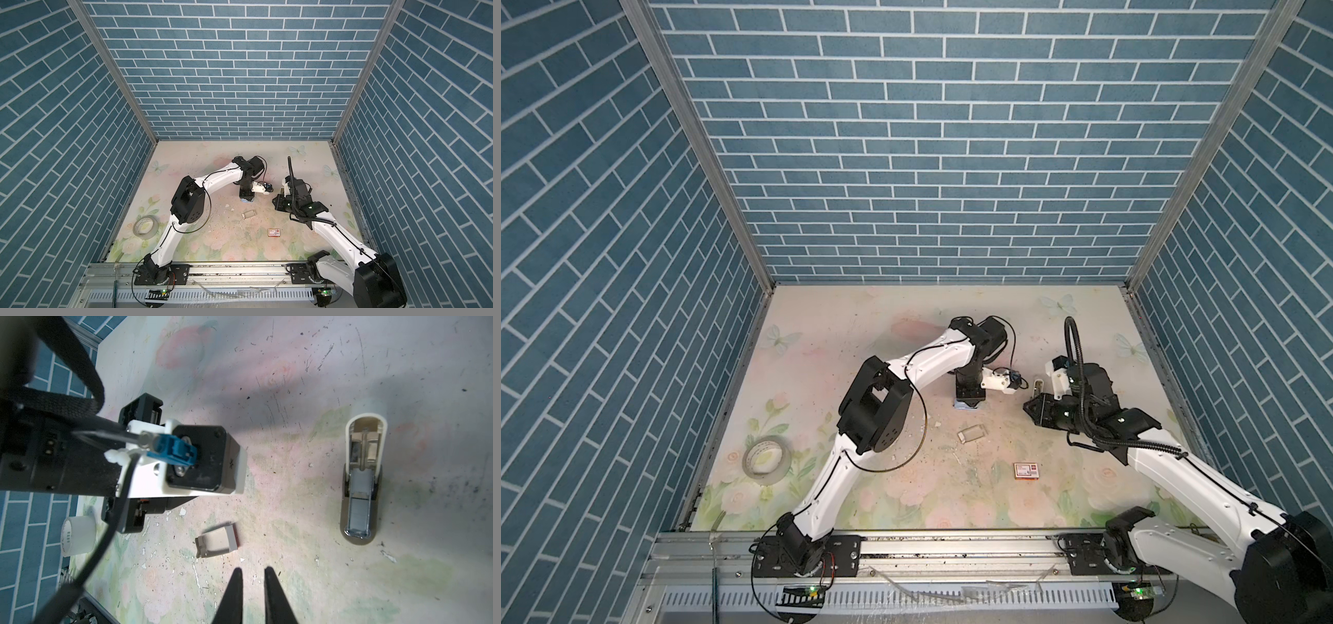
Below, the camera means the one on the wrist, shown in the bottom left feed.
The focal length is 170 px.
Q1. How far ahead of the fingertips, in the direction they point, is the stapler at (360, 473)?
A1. 68 mm.

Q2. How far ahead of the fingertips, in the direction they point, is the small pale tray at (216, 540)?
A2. 118 mm.

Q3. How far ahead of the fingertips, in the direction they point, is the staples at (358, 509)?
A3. 57 mm.

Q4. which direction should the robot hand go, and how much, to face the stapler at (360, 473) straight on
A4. Right 93 mm, then up 25 mm.

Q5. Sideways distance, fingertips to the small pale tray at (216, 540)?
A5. Left 45 mm.

